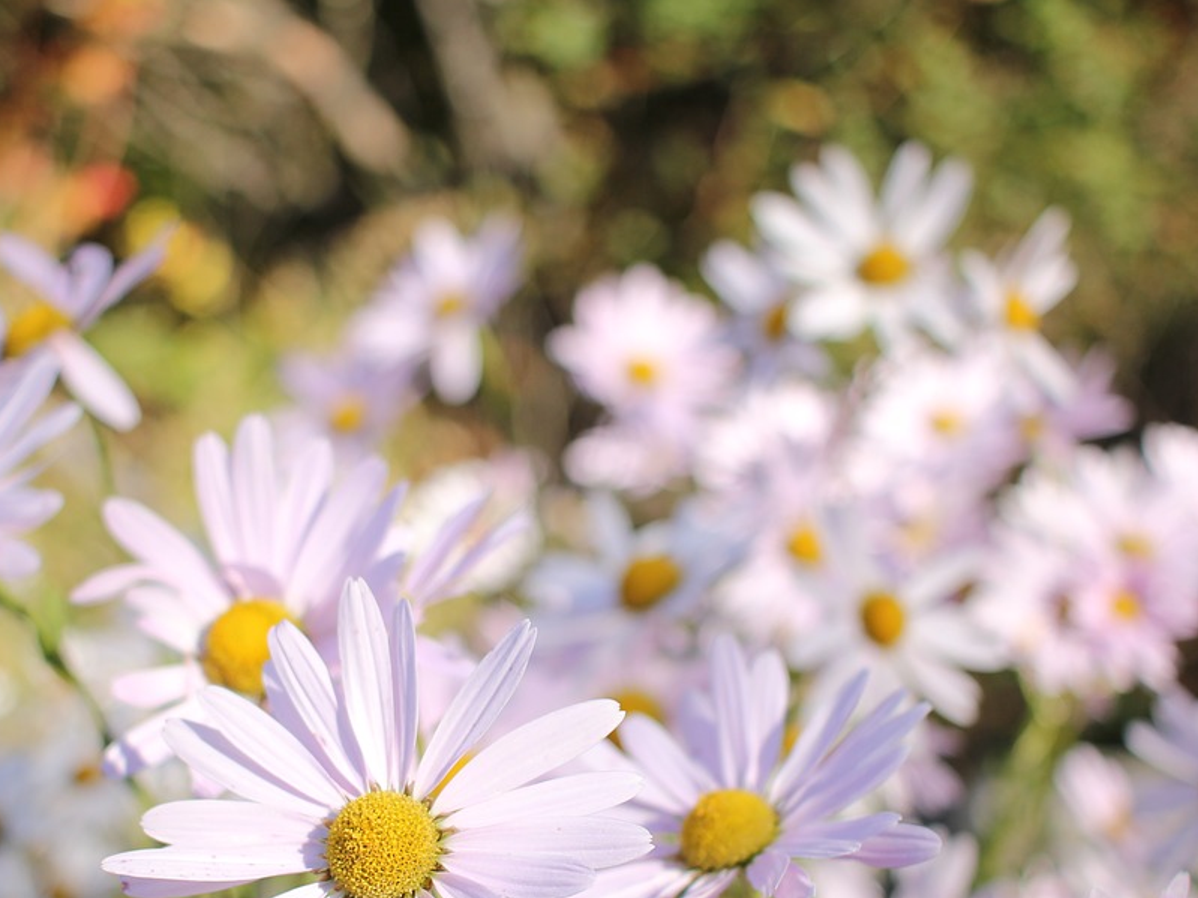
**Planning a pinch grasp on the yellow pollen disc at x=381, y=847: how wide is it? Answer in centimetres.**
1.3 cm

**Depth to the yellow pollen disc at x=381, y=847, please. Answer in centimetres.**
17.1 cm

